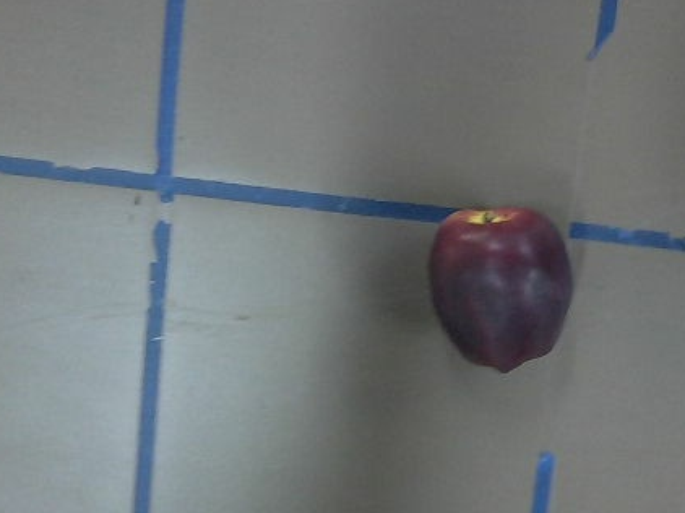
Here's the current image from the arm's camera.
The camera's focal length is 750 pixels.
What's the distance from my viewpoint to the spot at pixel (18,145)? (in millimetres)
It's roughly 480 millimetres from the lens.

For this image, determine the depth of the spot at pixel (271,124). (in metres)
Its depth is about 0.469 metres.

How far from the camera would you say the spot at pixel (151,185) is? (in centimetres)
47.7 centimetres, roughly.

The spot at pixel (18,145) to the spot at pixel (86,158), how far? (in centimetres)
Estimated: 4.3 centimetres.

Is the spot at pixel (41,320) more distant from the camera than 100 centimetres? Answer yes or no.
No

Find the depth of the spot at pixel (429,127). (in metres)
Depth: 0.464 metres.

